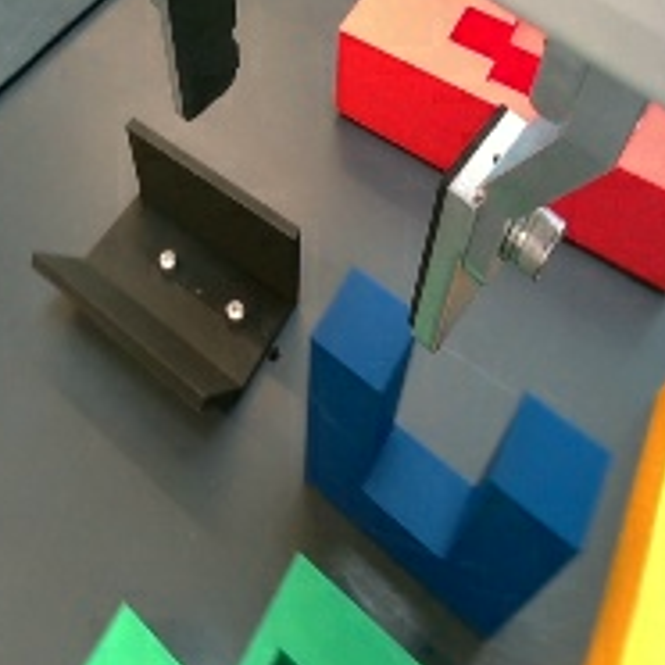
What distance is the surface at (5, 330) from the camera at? 0.307 meters
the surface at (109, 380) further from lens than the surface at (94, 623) yes
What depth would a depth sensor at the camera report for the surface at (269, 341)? 0.310 meters
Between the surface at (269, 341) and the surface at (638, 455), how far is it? 0.196 meters
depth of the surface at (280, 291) 0.320 meters
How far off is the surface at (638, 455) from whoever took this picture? 0.302 meters
